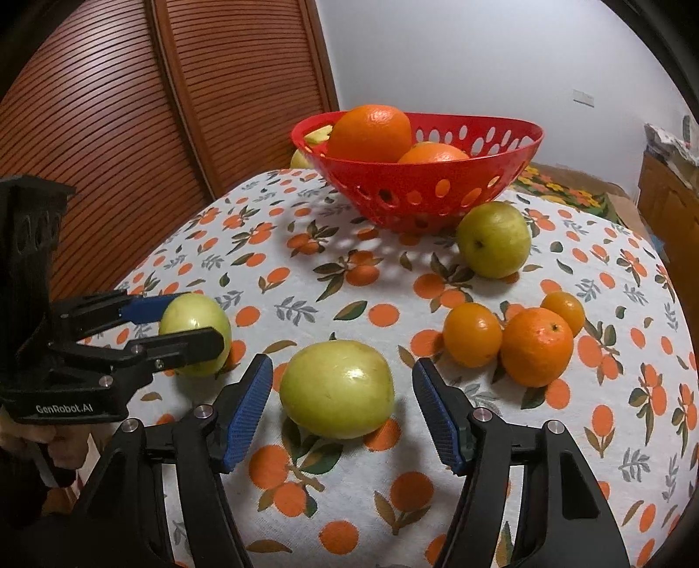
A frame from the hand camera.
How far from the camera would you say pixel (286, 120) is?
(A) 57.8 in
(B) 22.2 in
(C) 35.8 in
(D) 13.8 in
C

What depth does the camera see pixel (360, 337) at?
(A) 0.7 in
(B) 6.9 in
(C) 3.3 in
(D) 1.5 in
B

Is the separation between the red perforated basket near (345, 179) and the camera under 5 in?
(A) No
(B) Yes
A

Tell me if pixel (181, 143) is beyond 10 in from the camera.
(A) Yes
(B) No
A

